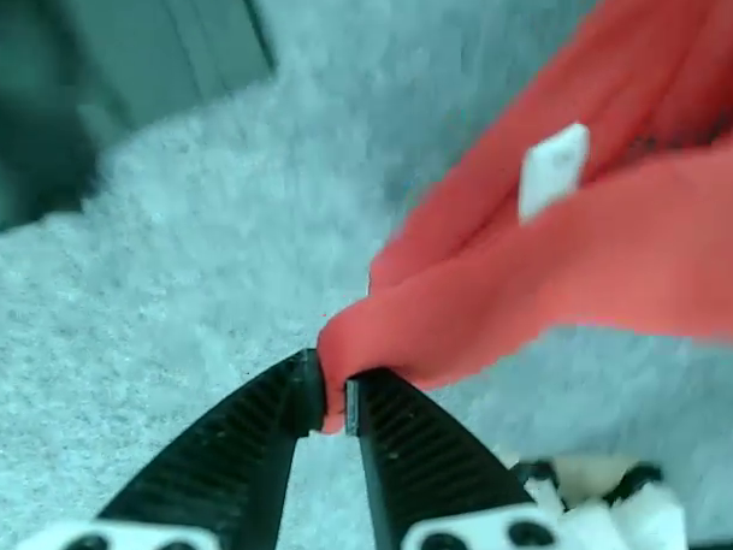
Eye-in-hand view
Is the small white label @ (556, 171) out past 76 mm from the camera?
yes
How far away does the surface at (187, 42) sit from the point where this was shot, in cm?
approx. 13.0 cm
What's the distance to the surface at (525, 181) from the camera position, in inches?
approx. 5.6 in
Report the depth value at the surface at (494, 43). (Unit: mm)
approx. 141 mm
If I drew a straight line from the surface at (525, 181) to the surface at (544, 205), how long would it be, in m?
approx. 0.008 m
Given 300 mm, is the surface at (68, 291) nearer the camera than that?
yes
